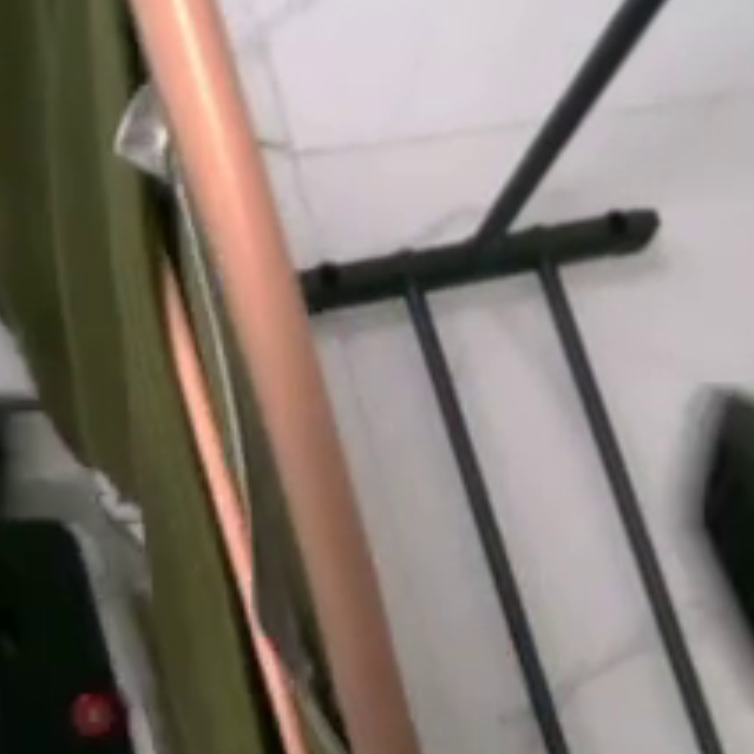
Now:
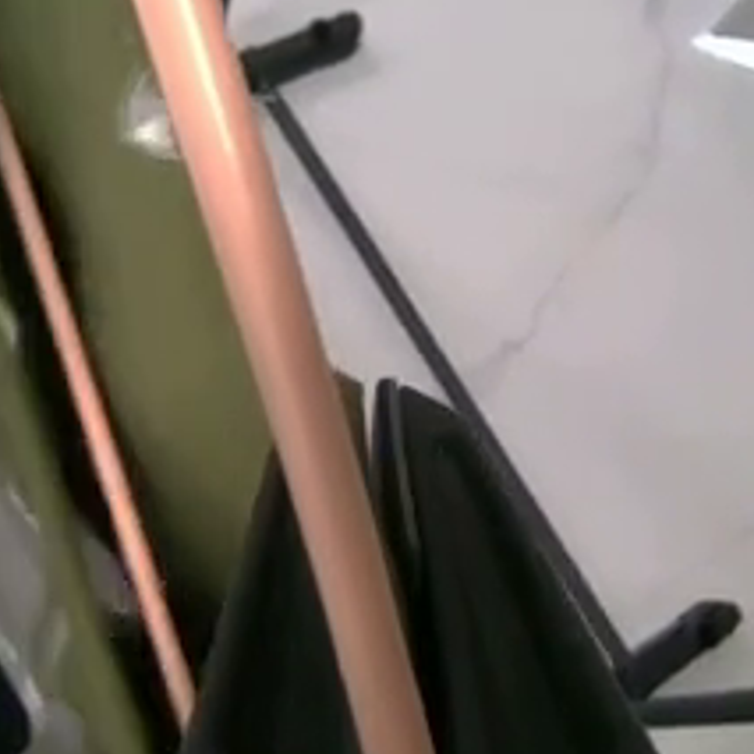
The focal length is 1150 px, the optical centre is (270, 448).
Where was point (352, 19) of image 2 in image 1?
[649, 217]
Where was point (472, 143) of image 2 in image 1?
[741, 366]
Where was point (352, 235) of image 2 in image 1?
[595, 434]
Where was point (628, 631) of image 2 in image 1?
out of view
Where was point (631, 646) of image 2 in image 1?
out of view
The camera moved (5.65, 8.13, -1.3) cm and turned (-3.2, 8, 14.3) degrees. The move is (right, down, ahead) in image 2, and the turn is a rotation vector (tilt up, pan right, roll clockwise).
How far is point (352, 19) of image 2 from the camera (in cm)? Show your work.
Match in image 1: (649, 217)
Lens distortion: small
Without the rotation = (649, 217) rotated by (3.2, -8, -14.3) degrees = (409, 93)
Shift in y = 93 - 19 = 74 px
Pixels from centre = 93 - 448 = -355 px
Depth = (focal length * move down - pixels from centre * move ahead) / shift = (1150 * 8.13 - (-355) * (-1.3)) / 74 = (9349.5 - 461.5) / 74 = 8888 / 74 = 120.1 cm
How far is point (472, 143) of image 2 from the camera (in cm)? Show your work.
Match in image 1: (741, 366)
Lens distortion: small
Without the rotation = (741, 366) rotated by (3.2, -8, -14.3) degrees = (526, 216)
Shift in y = 216 - 143 = 73 px
Pixels from centre = 216 - 448 = -232 px
Depth = (focal length * move down - pixels from centre * move ahead) / shift = (1150 * 8.13 - (-232) * (-1.3)) / 73 = (9349.5 - 301.6) / 73 = 9047.9 / 73 = 123.9 cm
